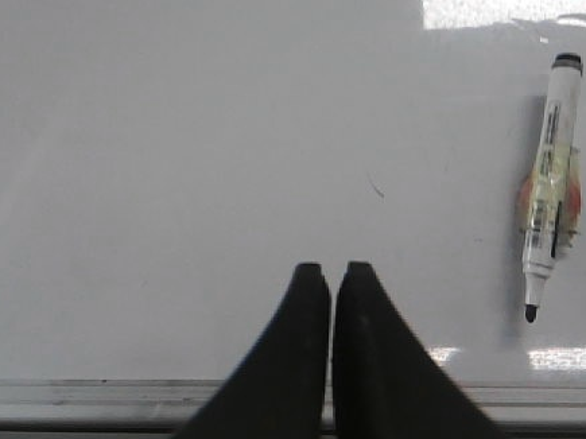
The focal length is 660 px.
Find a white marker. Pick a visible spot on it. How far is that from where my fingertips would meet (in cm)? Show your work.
Where the fingertips would meet: at (331, 311), depth ≈ 11.6 cm
White marker: at (550, 177), depth ≈ 32.6 cm
Forward = object depth - fingertip depth = 32.6 - 11.6 = 21.0 cm
Right of the fingertips ≈ 10.6 cm
Down from the fingertips ≈ -0.6 cm
Straight-line distance = sqrt(forward^2 + right^2 + down^2) = sqrt(21.0^2 + 10.6^2 + (-0.6)^2) = 23.5 cm
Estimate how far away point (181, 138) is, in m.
0.36
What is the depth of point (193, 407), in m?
0.31
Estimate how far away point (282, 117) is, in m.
0.36
